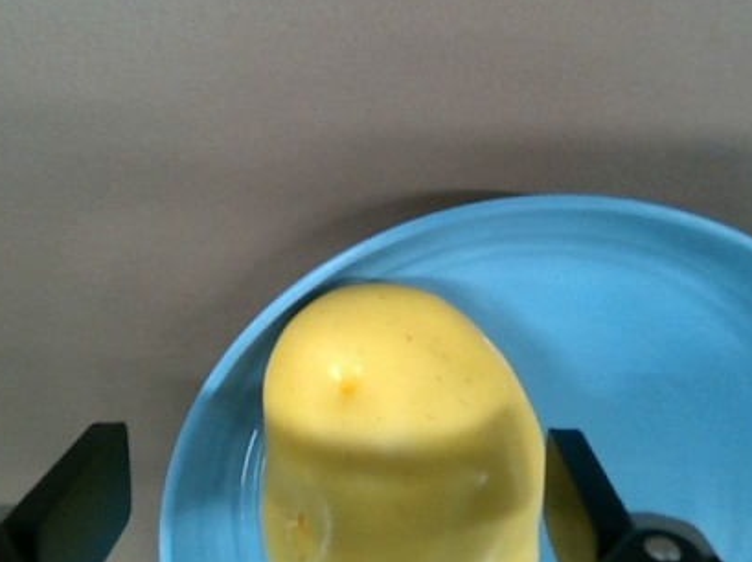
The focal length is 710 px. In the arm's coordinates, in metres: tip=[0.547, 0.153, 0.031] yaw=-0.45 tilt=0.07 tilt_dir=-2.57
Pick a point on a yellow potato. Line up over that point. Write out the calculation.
Yellow potato: at (398, 460)
Spot straight below the gripper: (343, 443)
Gap right in the image ≈ 0.013 m
Gap up in the image ≈ 0.004 m
Image right, in the arm's axes = (cos(yaw), sin(yaw)) = (cos(-0.45), sin(-0.45)) = (0.900, -0.435)
Image up, in the arm's axes = (-sin(yaw), cos(yaw)) = (0.435, 0.900)
Move = gap right × image right + gap up × image up = 0.013 × (0.900, -0.435) + 0.004 × (0.435, 0.900) = (0.013, -0.002) m
Goal = tip + move = (0.547, 0.153) + (0.013, -0.002) = (0.560, 0.151) m
Distance to move = √(0.013² + (-0.002)²) = 0.013 m
Lined up before moving (within 0.02 m)? 0.013 < 0.02, so yes
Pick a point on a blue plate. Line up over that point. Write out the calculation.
Blue plate: at (719, 368)
Spot straight below the gripper: (343, 443)
Gap right in the image ≈ 0.099 m
Gap up in the image ≈ 0.004 m
Image right, in the arm's axes = (cos(yaw), sin(yaw)) = (cos(-0.45), sin(-0.45)) = (0.900, -0.435)
Image up, in the arm's axes = (-sin(yaw), cos(yaw)) = (0.435, 0.900)
Move = gap right × image right + gap up × image up = 0.099 × (0.900, -0.435) + 0.004 × (0.435, 0.900) = (0.091, -0.039) m
Goal = tip + move = (0.547, 0.153) + (0.091, -0.039) = (0.638, 0.114) m
Distance to move = √(0.091² + (-0.039)²) = 0.099 m
Lined up before moving (within 0.02 m)? 0.099 ≥ 0.02, so no
